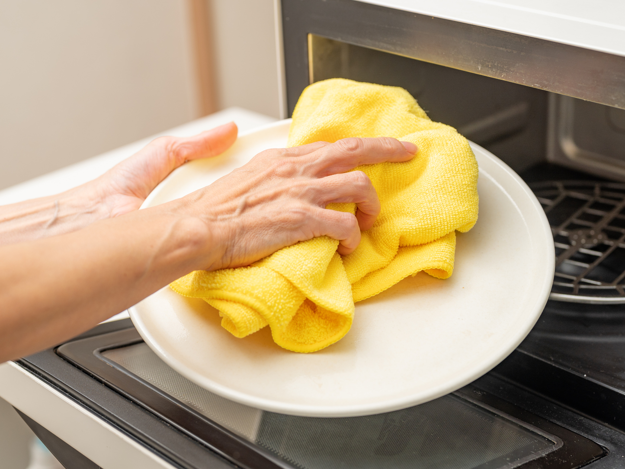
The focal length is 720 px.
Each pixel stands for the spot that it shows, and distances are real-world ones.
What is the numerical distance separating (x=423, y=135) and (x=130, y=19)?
121cm

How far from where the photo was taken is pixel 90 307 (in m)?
0.45

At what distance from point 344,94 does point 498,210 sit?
0.17 meters

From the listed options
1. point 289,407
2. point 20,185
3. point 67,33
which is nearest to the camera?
point 289,407

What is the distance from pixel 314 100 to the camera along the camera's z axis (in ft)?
2.07

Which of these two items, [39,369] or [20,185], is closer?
[39,369]

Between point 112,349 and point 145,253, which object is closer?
point 145,253

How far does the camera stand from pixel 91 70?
1588mm

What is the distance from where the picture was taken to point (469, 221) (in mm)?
566

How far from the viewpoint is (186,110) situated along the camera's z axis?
182 centimetres

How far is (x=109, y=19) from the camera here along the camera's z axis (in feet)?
5.19

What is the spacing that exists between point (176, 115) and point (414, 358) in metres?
1.42

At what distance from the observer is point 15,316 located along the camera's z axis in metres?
0.42

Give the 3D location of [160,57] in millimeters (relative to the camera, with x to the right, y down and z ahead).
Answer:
(-362, -422, 1705)

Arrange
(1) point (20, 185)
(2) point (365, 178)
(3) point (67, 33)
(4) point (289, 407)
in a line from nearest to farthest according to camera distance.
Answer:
(4) point (289, 407) → (2) point (365, 178) → (1) point (20, 185) → (3) point (67, 33)

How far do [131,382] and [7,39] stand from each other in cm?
109

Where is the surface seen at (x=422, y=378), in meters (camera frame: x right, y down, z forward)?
(0.07, 0.10, 0.49)

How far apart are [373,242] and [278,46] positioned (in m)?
0.24

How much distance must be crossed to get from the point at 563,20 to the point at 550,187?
367 mm

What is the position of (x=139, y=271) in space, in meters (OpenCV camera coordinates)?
(-0.11, 0.02, 0.47)

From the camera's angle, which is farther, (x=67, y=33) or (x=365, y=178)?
(x=67, y=33)

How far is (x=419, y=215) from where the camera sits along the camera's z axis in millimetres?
559

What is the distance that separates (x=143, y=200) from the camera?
750 millimetres
